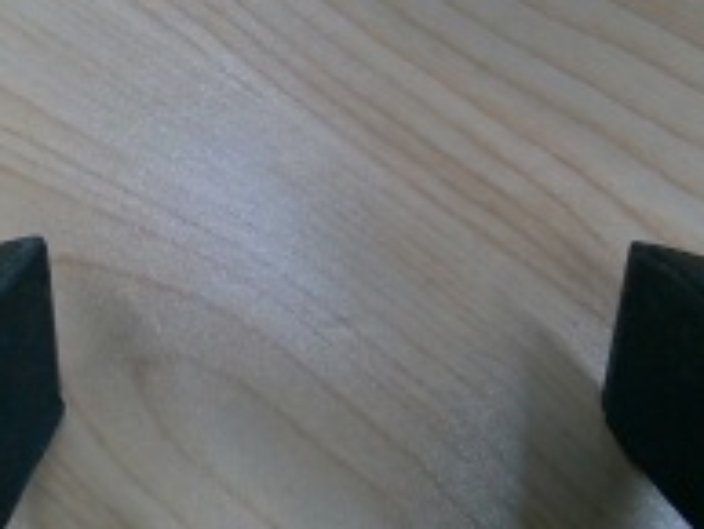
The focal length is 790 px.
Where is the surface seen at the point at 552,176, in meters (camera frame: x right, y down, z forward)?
(0.030, -0.013, 0.124)

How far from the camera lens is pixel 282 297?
0.109 metres

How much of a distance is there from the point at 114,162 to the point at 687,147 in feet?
0.291

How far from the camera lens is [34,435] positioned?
0.280 feet

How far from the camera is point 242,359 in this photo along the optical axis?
10.4 cm

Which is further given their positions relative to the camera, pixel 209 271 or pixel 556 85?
pixel 556 85

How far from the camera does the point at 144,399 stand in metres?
0.101

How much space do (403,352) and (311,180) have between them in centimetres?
3.0

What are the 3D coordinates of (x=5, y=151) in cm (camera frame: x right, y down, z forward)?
(-5.3, -1.7, 11.6)

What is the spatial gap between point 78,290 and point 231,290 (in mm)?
21

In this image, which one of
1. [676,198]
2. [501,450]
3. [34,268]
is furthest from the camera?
[676,198]

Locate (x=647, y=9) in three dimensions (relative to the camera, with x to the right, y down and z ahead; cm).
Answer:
(5.0, -4.4, 14.3)

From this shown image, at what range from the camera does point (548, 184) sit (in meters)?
0.123

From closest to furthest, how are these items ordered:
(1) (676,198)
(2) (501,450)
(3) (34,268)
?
(3) (34,268)
(2) (501,450)
(1) (676,198)

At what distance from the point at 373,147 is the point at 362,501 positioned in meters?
0.053

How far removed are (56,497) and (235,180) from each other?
0.168 feet

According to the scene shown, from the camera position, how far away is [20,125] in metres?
0.118

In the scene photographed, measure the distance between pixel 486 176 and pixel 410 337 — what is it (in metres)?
0.030

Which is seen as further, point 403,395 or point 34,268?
point 403,395

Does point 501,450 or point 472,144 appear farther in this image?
point 472,144

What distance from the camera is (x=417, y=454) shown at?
0.332 feet

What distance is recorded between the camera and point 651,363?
0.088m

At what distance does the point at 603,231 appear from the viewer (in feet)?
0.394
